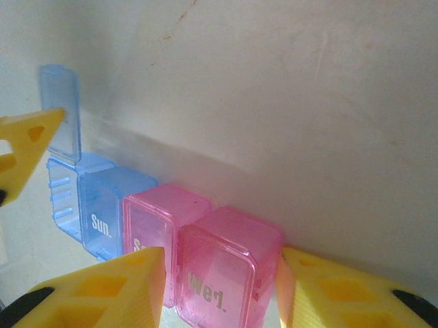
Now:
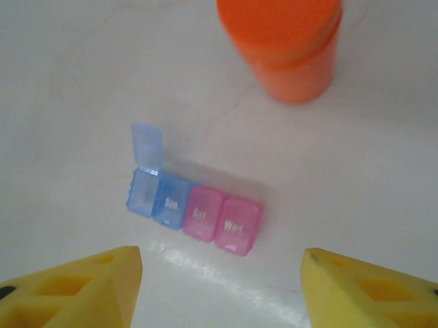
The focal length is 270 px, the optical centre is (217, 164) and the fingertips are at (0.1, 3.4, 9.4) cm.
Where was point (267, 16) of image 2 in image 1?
out of view
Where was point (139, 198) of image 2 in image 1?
[63, 208]
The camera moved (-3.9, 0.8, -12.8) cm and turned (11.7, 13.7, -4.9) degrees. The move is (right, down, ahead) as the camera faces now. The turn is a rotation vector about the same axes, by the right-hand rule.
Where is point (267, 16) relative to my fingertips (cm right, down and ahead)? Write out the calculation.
Match in image 1: out of view, so can't triangulate
Estimated depth ~ 10.5 cm
Right of the camera = (x - centre x) * depth / focal length = (267 - 217) * 10.5 / 270 = 1.9 cm
Down from the camera = (y - centre y) * depth / focal length = (16 - 164) * 10.5 / 270 = -5.8 cm
Offset = (right, down, depth) - fingertips = (1.9, -5.8, 10.5) - (0.1, 3.4, 9.4) = (1.8, -9.2, 1.1) cm
Between the fingers? no
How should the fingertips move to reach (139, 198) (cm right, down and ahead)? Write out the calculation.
Match in image 1: (63, 208)
Lens distortion: small
Without the rotation = (63, 208) rotated by (-11.7, -13.7, 4.9) degrees = (-59, 263)
Disparity in x = -59 - 139 = -198 px
Pixels from centre = -59 - 217 = -276 px
Depth = (focal length * move right - pixels from centre * move ahead) / disparity = (270 * (-3.9) - (-276) * (-12.8)) / (-198) = (-1053 - 3532.8) / (-198) = -4585.8 / (-198) = 23.2 cm
Right of the camera = (x - centre x) * depth / focal length = (139 - 217) * 23.2 / 270 = -6.7 cm
Down from the camera = (y - centre y) * depth / focal length = (198 - 164) * 23.2 / 270 = 2.9 cm
Offset = (right, down, depth) - fingertips = (-6.7, 2.9, 23.2) - (0.1, 3.4, 9.4) = (-6.8, -0.5, 13.8) cm
Between the fingers? no
